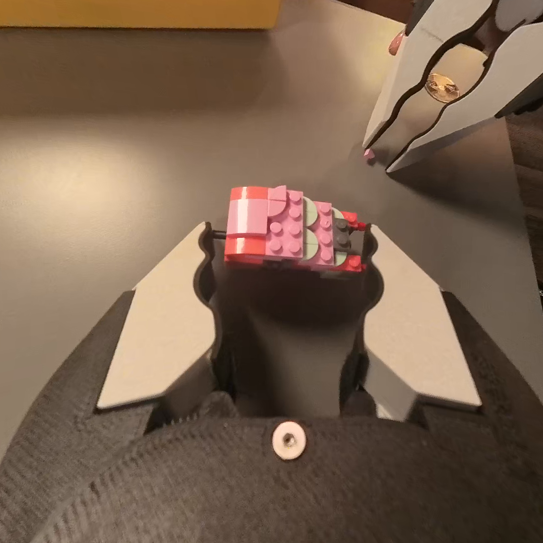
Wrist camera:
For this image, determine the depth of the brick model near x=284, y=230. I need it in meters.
0.117

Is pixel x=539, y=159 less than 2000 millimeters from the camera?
yes

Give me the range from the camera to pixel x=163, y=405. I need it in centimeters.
6.5

